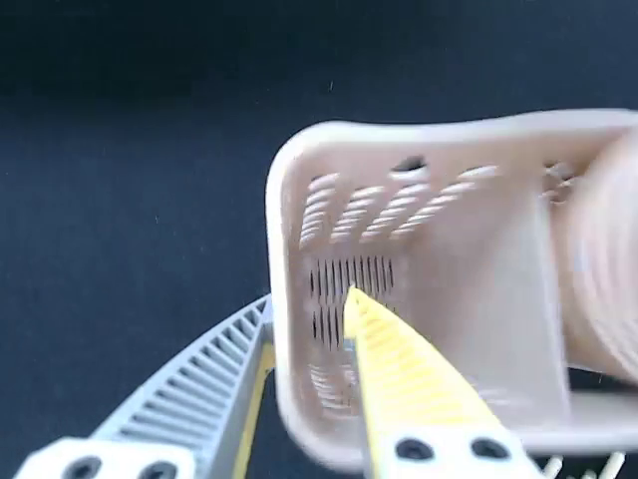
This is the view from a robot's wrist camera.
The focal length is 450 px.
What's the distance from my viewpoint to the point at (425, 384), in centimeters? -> 9.3 cm or so.
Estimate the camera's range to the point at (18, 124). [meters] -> 0.269 m.
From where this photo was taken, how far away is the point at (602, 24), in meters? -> The depth is 0.308 m.
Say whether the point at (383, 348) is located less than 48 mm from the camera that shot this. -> No
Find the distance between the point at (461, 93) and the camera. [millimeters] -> About 290 mm.
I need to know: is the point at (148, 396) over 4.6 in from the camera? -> No
